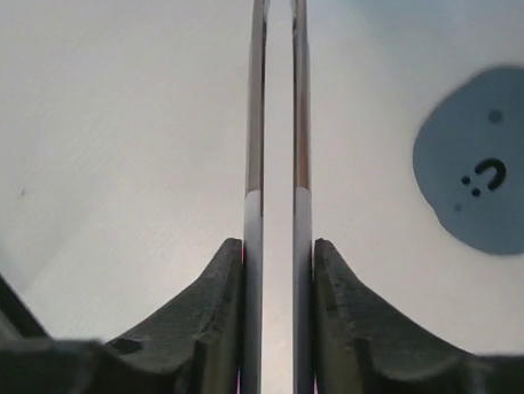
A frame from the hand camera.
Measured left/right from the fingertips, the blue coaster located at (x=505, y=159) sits 108 mm to the right.
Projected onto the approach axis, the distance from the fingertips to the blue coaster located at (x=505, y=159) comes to 82 mm.
